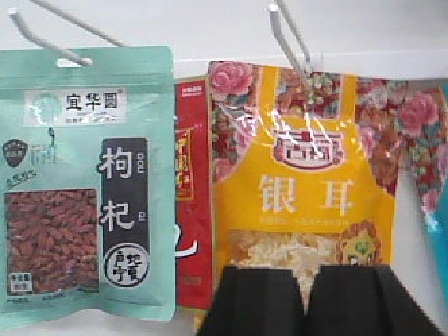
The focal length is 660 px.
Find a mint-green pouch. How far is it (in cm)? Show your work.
Position in the image: (77, 147)
Endpoints: (73, 64), (83, 308)
Apparent span = sqrt((83 - 73)**2 + (308 - 64)**2) = 244 px
Actual span ~ 17.2 cm
Depth = focal length * actual span / apparent span = 660 * 17.2 / 244 = 46.5 cm
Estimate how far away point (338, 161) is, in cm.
61.7
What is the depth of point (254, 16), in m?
0.688
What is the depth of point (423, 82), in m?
0.657
